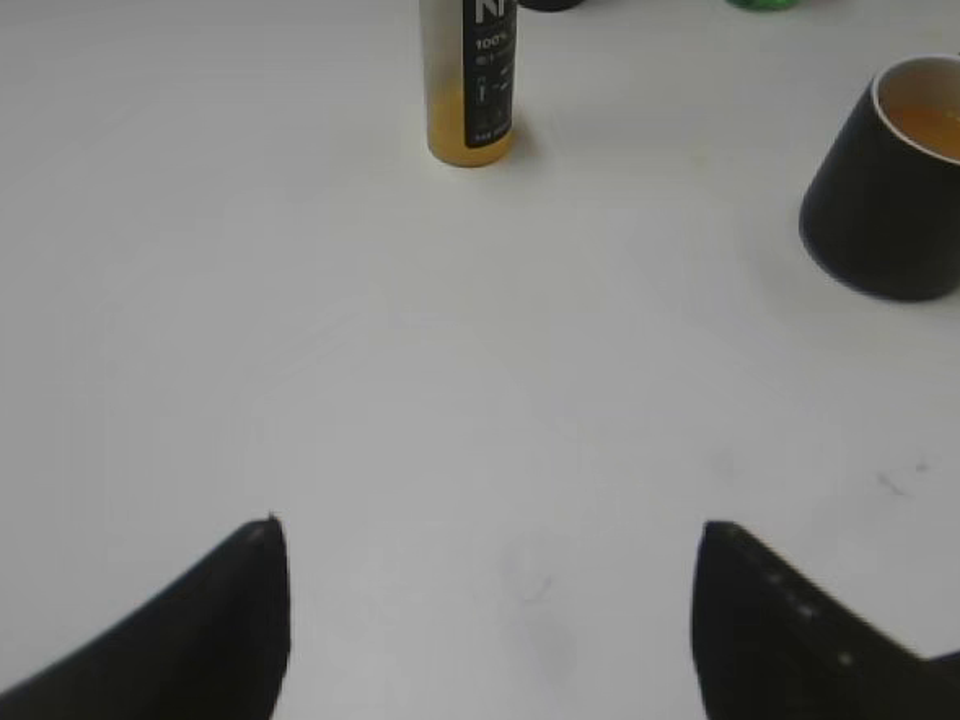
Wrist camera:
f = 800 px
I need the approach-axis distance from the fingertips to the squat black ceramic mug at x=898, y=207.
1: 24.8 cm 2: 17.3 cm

1: 24.8 cm

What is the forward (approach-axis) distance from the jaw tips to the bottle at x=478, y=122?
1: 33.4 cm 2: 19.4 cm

1: 33.4 cm

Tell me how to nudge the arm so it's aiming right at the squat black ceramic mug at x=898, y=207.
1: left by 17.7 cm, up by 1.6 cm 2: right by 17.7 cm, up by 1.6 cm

2: right by 17.7 cm, up by 1.6 cm

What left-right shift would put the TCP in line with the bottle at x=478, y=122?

left by 0.4 cm

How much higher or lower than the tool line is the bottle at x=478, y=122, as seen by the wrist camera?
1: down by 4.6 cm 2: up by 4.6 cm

2: up by 4.6 cm

